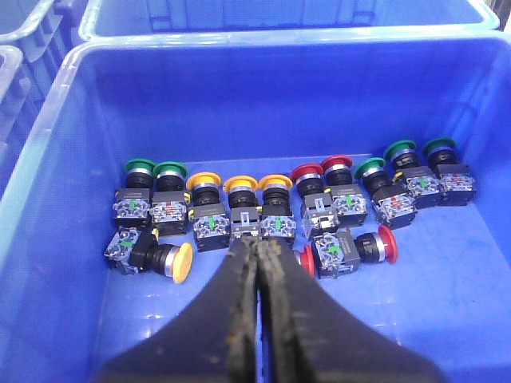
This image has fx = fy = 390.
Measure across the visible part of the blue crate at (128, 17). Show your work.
True size ≈ 42.4 cm
Edges: (83, 20), (491, 12)
Size in pixels = √((491 − 83)² + (20 − 12)²) = 408 px
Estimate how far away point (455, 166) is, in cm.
44.5
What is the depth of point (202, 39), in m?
0.371
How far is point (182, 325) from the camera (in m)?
0.068
